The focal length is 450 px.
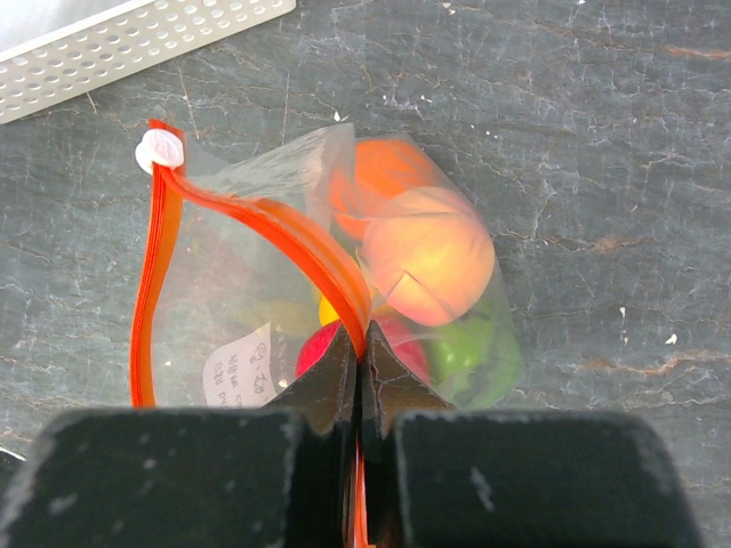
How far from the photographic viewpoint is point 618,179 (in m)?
0.364

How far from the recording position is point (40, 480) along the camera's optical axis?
31 millimetres

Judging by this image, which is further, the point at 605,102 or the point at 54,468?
the point at 605,102

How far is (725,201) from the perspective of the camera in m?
0.364

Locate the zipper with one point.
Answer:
(247, 219)

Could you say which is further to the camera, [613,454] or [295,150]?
[295,150]

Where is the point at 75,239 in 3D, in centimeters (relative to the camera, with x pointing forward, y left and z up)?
(36.8, 24.1, 3.0)

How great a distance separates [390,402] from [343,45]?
13.94 inches

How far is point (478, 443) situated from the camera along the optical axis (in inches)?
1.30

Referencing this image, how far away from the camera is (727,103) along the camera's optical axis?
36.3cm

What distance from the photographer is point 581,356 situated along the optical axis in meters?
0.367

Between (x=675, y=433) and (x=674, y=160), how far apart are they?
0.742 feet

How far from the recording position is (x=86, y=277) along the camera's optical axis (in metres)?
0.369

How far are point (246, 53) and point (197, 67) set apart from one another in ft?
0.139

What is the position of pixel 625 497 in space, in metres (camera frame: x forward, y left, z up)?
(0.030, -0.018, -0.015)

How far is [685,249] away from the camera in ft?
1.196

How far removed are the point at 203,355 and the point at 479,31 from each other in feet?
1.156
